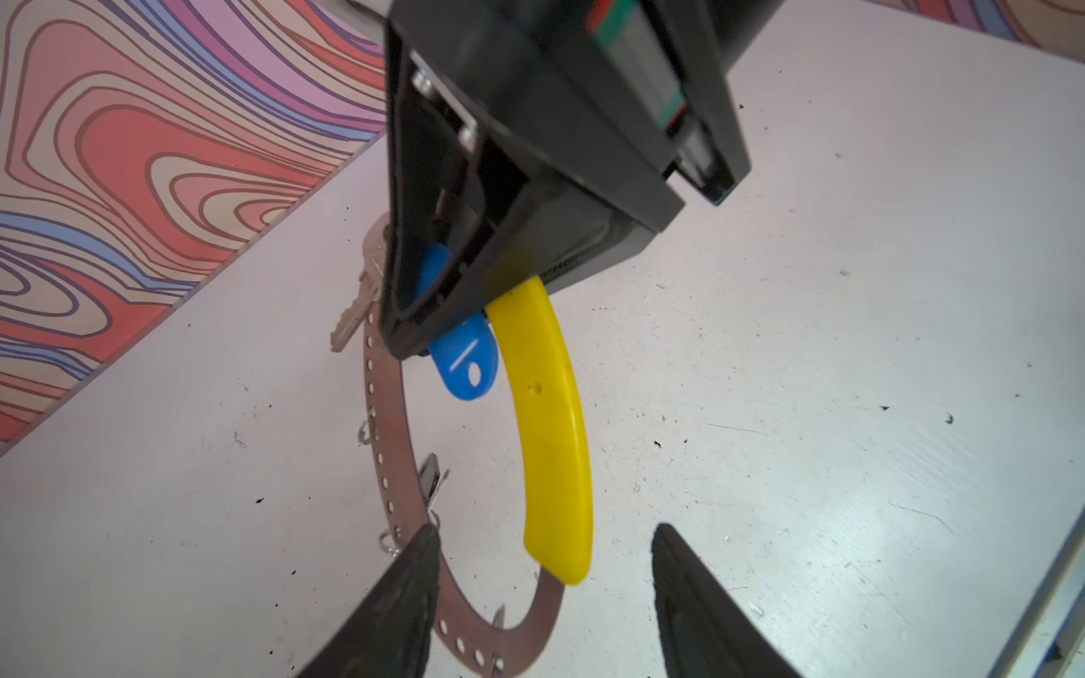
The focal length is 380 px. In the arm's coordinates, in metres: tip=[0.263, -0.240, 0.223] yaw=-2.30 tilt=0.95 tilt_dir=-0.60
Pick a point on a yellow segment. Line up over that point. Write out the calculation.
Yellow segment: pixel (521, 314)
Where the gripper would land: (542, 552)
Offset right in the picture ≈ 0.001 m
Offset up in the picture ≈ 0.047 m
Picture right, in the arm's axes = (cos(yaw), sin(yaw)) = (cos(-2.30), sin(-2.30)) = (-0.666, -0.746)
Picture up, in the arm's axes = (-sin(yaw), cos(yaw)) = (0.746, -0.666)
Move = offset right × picture right + offset up × picture up = 0.001 × (-0.666, -0.746) + 0.047 × (0.746, -0.666) = (0.034, -0.032) m
Goal = tip + move = (0.263, -0.240) + (0.034, -0.032) = (0.297, -0.272) m
Length of the move = √(0.034² + (-0.032)²) = 0.047 m
Lined up before moving (within 0.02 m)? 0.047 ≥ 0.02, so no
